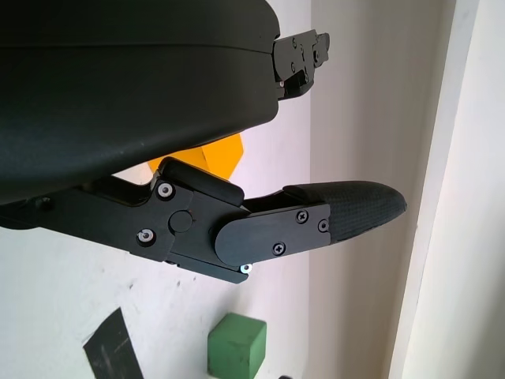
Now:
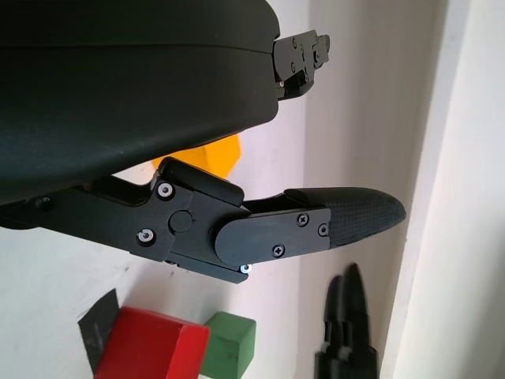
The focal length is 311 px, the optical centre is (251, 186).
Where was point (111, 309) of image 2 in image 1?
[117, 328]
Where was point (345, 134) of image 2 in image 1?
[351, 122]
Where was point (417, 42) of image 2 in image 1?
[425, 22]
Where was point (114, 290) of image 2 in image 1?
[118, 309]
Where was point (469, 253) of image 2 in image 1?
[482, 239]
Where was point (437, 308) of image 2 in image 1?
[449, 294]
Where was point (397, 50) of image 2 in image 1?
[404, 32]
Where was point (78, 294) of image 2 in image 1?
[81, 318]
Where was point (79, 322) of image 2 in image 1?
[84, 346]
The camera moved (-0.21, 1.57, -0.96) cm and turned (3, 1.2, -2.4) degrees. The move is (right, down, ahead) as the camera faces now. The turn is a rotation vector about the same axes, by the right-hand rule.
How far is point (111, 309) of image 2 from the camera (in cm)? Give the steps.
Match in image 1: (117, 328)
Lens distortion: small
With the camera's turn undone = (117, 328) rotated by (-3, -1.2, 2.4) degrees = (99, 344)
Parallax in y = 344 − 309 = 35 px
Pixels from centre = 344 − 186 = 158 px
Depth = (focal length × move down − pixels from centre × move ahead) ÷ parallax = (311 × 1.57 − 158 × (-0.96)) ÷ 35 = (488.27 − (-151.68)) ÷ 35 = 639.95 ÷ 35 = 18.3 cm
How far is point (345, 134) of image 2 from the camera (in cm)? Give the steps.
Match in image 1: (351, 122)
Lens distortion: small
With the camera's turn undone = (351, 122) rotated by (-3, -1.2, 2.4) degrees = (345, 143)
Parallax in y = 143 − 134 = 9 px, too small to triangulate
Estimated depth ≈ 48.5 cm
